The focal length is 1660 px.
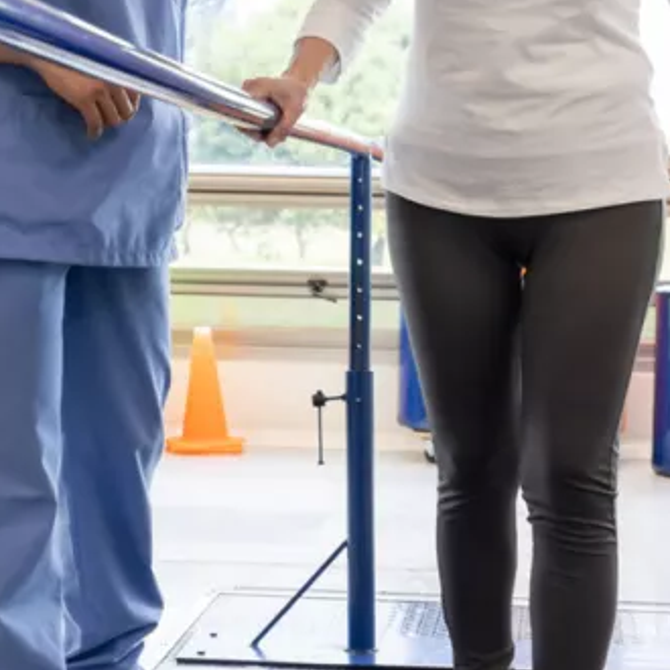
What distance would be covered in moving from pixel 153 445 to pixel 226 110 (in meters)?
0.48

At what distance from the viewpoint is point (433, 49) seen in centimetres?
168

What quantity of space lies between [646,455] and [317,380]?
1020 mm

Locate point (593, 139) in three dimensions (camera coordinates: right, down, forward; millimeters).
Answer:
(254, -191, 1614)

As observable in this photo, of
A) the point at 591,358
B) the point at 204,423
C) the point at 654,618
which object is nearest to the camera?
the point at 591,358

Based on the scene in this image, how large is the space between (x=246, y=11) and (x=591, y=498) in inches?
157

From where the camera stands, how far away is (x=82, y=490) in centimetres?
195

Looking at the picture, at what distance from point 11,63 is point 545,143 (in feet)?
1.82

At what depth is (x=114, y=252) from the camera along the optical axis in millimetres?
1787

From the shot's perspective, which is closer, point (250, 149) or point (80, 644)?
point (80, 644)

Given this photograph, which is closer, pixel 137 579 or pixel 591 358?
pixel 591 358

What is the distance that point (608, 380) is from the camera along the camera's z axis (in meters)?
1.64

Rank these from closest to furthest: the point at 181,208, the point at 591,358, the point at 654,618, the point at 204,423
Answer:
1. the point at 591,358
2. the point at 181,208
3. the point at 654,618
4. the point at 204,423

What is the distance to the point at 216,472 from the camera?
449cm

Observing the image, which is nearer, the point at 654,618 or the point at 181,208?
the point at 181,208

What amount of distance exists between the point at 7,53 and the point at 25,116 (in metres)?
0.08

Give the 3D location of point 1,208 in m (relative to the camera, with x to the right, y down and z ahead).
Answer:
(-0.34, -0.13, 1.69)

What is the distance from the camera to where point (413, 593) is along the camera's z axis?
118 inches

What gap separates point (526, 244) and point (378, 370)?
344 centimetres

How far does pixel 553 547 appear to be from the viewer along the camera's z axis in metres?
1.67

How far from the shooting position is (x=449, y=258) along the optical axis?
1.69m

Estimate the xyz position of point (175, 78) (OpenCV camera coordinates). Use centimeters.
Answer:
(-14, -23, 148)

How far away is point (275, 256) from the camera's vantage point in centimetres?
535
